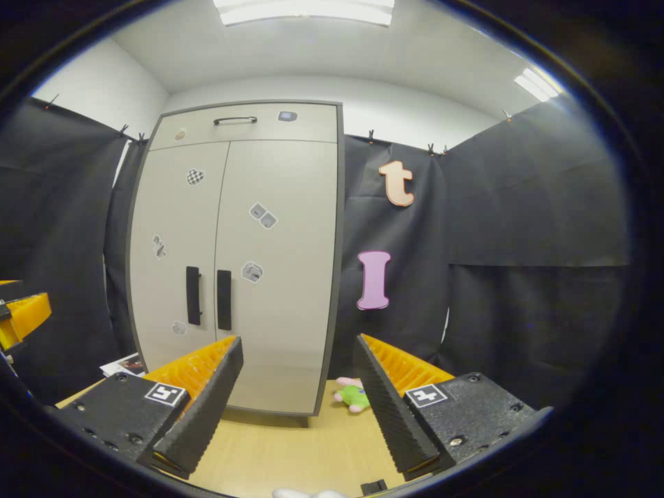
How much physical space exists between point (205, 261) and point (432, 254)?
1.07m

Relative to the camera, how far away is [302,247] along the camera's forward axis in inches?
17.88

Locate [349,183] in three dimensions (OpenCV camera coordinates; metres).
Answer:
(0.096, -0.370, 1.070)

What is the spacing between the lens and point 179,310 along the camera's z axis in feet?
1.34

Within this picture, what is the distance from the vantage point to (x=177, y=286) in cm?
40.7

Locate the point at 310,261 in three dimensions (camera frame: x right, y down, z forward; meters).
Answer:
(-0.043, 0.030, 0.456)

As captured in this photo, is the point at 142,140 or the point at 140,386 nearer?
the point at 140,386

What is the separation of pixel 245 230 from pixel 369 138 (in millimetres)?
1050

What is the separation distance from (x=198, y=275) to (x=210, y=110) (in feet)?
1.73

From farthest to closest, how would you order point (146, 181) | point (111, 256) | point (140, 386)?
point (111, 256) > point (146, 181) > point (140, 386)

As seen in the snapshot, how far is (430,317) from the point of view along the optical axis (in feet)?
3.61

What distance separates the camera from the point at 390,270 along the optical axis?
3.519 ft

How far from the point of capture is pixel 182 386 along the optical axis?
66 millimetres

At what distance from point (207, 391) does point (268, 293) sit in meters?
0.38

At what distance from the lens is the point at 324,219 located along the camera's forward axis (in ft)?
1.51

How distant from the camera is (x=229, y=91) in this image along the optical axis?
3.633 ft

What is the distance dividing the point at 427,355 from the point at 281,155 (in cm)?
134.6

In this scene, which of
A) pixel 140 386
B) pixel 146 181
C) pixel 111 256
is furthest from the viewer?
pixel 111 256

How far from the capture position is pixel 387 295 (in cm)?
107.4

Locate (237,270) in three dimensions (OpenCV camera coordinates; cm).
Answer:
(-19.7, 5.2, 43.3)

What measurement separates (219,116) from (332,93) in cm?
110.7

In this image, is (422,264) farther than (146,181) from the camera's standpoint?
Yes

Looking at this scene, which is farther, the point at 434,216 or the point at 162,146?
the point at 434,216
